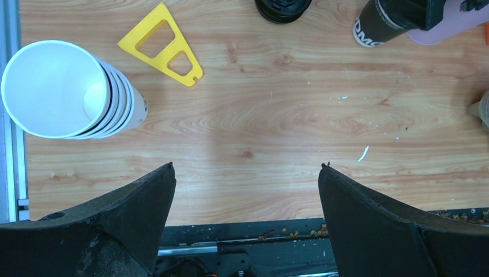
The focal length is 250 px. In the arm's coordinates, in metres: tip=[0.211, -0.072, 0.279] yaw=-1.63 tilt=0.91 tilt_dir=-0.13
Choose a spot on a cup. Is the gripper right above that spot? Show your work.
Cup: at (55, 86)
Spot straight below the gripper: (230, 153)
Gap right in the picture ≈ -0.195 m
Gap up in the picture ≈ 0.075 m
Picture right, in the arm's axes = (cos(yaw), sin(yaw)) = (cos(-1.63), sin(-1.63)) = (-0.059, -0.998)
Picture up, in the arm's axes = (-sin(yaw), cos(yaw)) = (0.998, -0.059)
Move = gap right × picture right + gap up × picture up = -0.195 × (-0.059, -0.998) + 0.075 × (0.998, -0.059) = (0.086, 0.190) m
Goal = tip + move = (0.211, -0.072) + (0.086, 0.190) = (0.297, 0.118) m
Length of the move = √(0.086² + 0.190²) = 0.209 m
Lined up (within 0.02 m)? 0.209 ≥ 0.02, so no
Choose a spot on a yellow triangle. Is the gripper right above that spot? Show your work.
Yellow triangle: at (158, 17)
Spot straight below the gripper: (230, 153)
Gap right in the picture ≈ -0.116 m
Gap up in the picture ≈ 0.212 m
Picture right, in the arm's axes = (cos(yaw), sin(yaw)) = (cos(-1.63), sin(-1.63)) = (-0.059, -0.998)
Picture up, in the arm's axes = (-sin(yaw), cos(yaw)) = (0.998, -0.059)
Move = gap right × picture right + gap up × picture up = -0.116 × (-0.059, -0.998) + 0.212 × (0.998, -0.059) = (0.218, 0.103) m
Goal = tip + move = (0.211, -0.072) + (0.218, 0.103) = (0.429, 0.031) m
Length of the move = √(0.218² + 0.103²) = 0.241 m
Lined up (within 0.02 m)? 0.241 ≥ 0.02, so no
